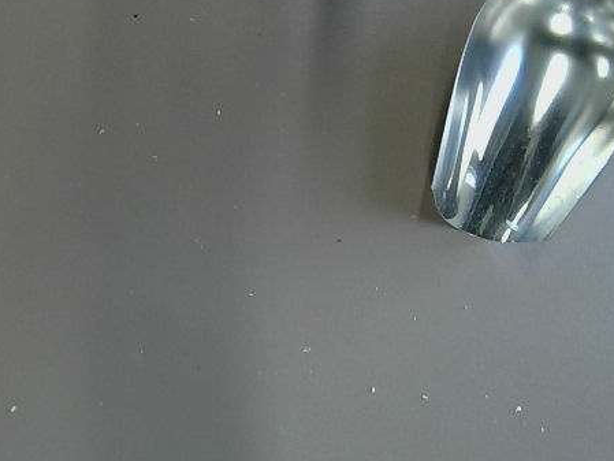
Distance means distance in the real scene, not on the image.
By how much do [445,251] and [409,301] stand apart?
0.03 m

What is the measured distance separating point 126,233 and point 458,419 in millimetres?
205

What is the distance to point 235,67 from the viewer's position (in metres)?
0.34

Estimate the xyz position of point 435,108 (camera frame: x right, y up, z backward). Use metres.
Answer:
(0.069, 0.066, -0.339)

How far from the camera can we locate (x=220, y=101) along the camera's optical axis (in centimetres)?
33.7

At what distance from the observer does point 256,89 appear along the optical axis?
1.105 feet

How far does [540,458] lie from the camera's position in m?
0.35

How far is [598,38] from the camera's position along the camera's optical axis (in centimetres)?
30.0

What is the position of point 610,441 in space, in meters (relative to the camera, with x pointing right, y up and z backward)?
(0.164, -0.114, -0.349)

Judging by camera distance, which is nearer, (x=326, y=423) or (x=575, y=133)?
(x=575, y=133)

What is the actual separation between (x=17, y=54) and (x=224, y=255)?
155 millimetres

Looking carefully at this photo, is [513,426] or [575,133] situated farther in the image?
[513,426]

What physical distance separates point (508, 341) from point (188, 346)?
172mm

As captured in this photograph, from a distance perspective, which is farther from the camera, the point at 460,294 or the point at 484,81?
the point at 460,294

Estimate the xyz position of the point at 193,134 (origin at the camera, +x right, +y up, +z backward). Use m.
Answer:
(-0.061, 0.052, -0.338)

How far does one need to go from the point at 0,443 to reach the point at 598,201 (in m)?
0.35

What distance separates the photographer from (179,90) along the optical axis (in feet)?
1.10

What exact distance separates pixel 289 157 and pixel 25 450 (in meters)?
0.21

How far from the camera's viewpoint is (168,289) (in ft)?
1.12

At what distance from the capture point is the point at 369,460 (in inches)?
13.68

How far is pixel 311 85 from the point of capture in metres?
0.34
